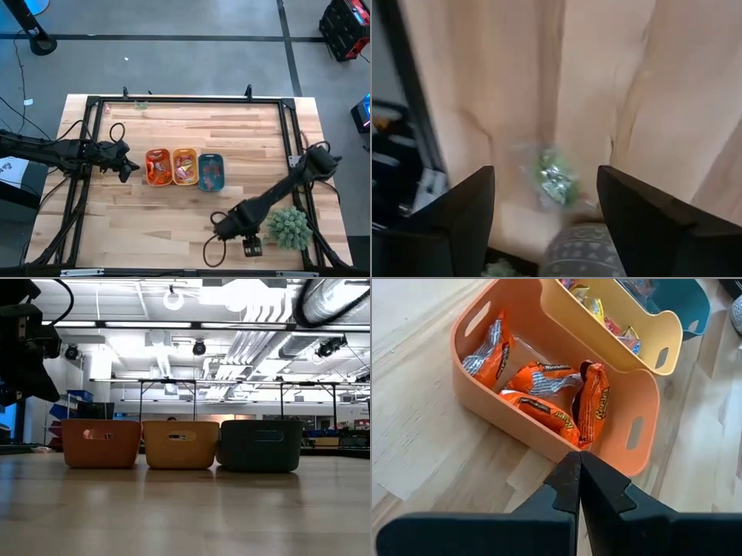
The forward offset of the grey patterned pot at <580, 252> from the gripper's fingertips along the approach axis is 3.8 centimetres.
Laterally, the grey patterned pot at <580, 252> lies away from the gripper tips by 2.6 centimetres to the right.
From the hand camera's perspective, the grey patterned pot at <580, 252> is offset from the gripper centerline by 8.0 centimetres down.
